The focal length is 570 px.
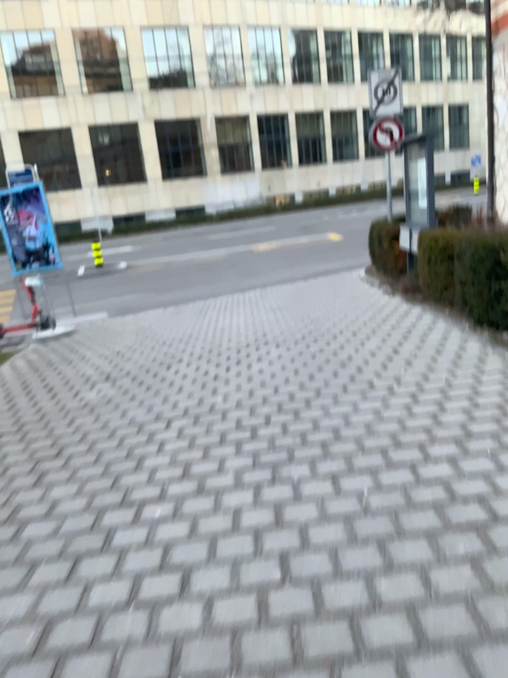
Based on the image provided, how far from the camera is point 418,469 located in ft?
9.43

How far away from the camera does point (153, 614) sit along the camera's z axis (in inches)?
81.0

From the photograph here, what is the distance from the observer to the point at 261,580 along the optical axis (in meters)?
2.18

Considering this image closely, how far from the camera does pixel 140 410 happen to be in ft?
14.6

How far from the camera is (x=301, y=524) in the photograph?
2.52m

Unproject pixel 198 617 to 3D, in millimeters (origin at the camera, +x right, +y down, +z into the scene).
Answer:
(-193, 1014, 2010)

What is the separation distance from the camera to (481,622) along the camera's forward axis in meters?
1.84

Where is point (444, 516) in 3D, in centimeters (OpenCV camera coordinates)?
(83, 80, 244)

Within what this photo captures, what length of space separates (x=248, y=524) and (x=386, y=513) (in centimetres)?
62

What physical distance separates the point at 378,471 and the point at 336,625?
1108 mm

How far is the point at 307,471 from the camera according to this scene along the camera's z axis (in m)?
3.01

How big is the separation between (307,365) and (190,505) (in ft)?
7.55

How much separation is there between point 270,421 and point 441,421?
3.59 ft

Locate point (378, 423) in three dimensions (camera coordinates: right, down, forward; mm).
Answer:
(780, 572, 3510)

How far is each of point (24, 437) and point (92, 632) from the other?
2.52 meters

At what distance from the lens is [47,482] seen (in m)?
3.37

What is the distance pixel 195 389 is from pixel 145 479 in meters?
1.58

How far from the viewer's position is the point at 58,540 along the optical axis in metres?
2.69
